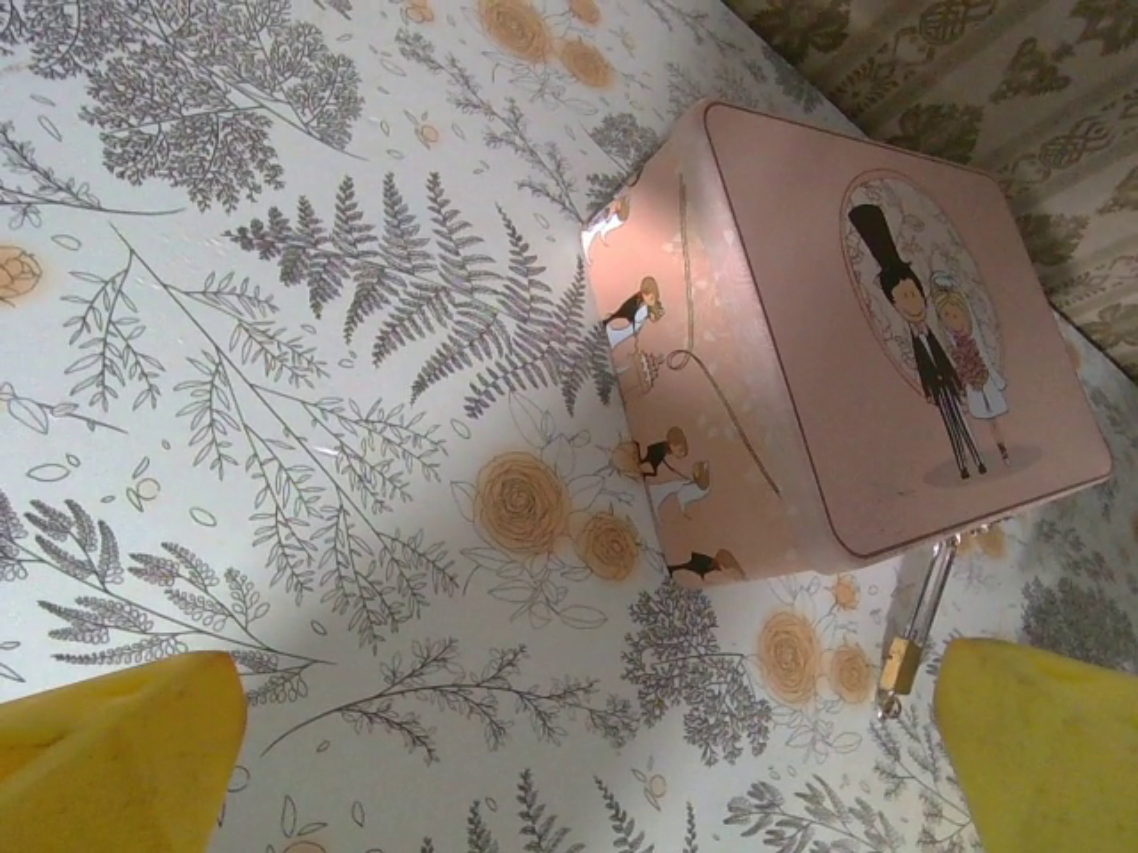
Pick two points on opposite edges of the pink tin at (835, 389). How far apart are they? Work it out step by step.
True span ≈ 17.5 cm
Endpoints: (729, 106), (897, 551)
Apparent span = √((897 − 729)² + (551 − 106)²) = 476 px
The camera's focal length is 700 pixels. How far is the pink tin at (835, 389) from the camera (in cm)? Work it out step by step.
Depth = focal length × true span ÷ apparent span = 700 × 17.5 ÷ 476 = 25.7 cm
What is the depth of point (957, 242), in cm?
33.4
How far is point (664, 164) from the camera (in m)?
0.268
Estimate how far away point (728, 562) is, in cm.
26.1
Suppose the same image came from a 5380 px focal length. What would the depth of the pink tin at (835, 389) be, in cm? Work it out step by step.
Depth = focal length × true span ÷ apparent span = 5380 × 17.5 ÷ 476 = 197.8 cm
